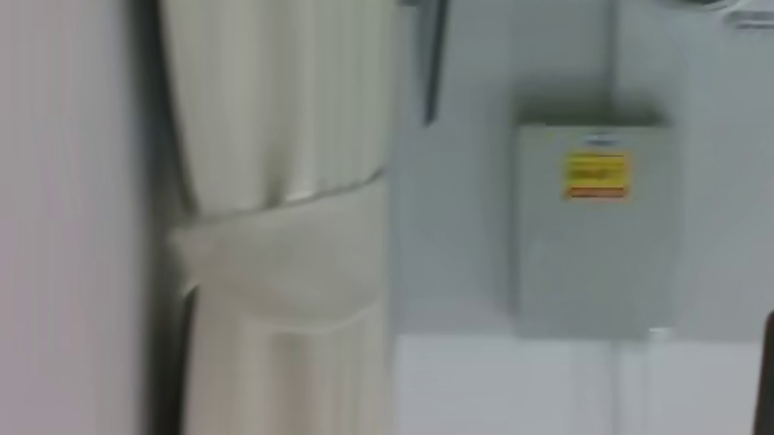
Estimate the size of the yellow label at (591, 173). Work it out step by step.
True size ≈ 19.4 cm
Edges: (565, 173), (629, 173)
Size in pixels = 629 − 565 = 64 px
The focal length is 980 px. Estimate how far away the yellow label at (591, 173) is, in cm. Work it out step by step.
Distance from the camera = focal length × true size / size in pixels = 980 × 19.4 / 64 = 297.1 cm
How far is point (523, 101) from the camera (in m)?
3.007
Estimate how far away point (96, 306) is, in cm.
63.5
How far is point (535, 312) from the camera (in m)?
3.144
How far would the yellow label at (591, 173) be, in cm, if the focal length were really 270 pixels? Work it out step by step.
Distance from the camera = focal length × true size / size in pixels = 270 × 19.4 / 64 = 81.8 cm
